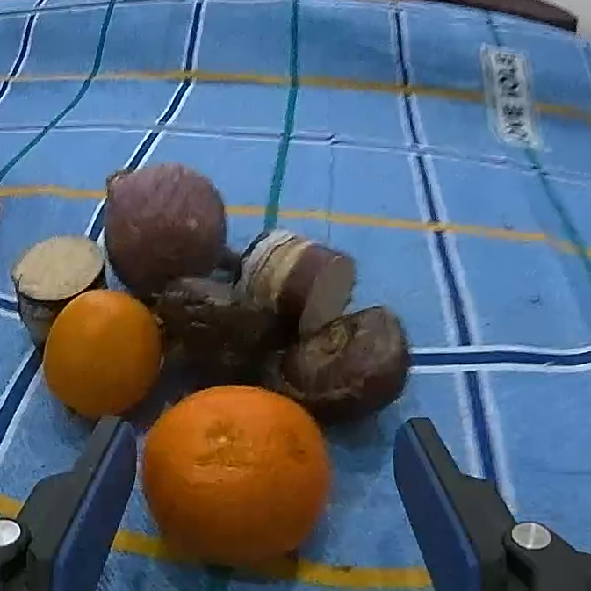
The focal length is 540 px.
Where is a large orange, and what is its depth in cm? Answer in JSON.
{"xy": [238, 473], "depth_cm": 11.4}
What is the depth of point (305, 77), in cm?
35.6
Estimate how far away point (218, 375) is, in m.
0.164
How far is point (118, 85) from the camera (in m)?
0.363
